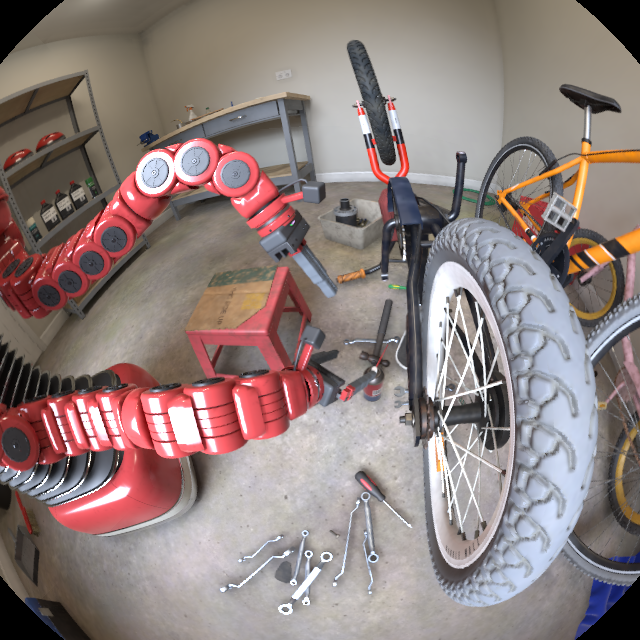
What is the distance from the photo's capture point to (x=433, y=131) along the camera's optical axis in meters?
1.52

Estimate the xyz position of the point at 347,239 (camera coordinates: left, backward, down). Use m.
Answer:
(-0.136, -1.175, -0.399)

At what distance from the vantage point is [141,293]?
4.061ft

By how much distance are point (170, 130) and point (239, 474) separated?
3.21 m

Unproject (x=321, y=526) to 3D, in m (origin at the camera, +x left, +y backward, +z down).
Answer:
(-0.003, -0.430, 0.476)

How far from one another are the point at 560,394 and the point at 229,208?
2.40 metres

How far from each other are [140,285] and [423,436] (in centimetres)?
171.7

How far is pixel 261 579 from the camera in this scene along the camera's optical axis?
1.093ft

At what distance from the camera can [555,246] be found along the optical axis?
0.45 metres

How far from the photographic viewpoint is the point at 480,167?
160.5 cm

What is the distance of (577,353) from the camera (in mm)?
65

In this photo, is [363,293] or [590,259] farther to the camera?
[363,293]

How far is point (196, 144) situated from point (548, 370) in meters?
0.38

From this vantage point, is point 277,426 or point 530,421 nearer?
point 530,421

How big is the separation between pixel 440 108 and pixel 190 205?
2.84 metres

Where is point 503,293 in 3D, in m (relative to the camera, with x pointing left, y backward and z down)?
(-0.100, -0.109, -0.014)

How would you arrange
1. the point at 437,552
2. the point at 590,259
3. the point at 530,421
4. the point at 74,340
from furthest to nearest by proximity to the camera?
1. the point at 74,340
2. the point at 590,259
3. the point at 437,552
4. the point at 530,421

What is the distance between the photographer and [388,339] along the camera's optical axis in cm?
77.1

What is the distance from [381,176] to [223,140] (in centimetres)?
219.2

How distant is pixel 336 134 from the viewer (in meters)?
1.76

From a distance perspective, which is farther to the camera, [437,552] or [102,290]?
[102,290]

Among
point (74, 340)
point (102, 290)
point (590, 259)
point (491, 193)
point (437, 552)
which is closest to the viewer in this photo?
point (437, 552)

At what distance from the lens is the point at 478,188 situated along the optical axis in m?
1.75
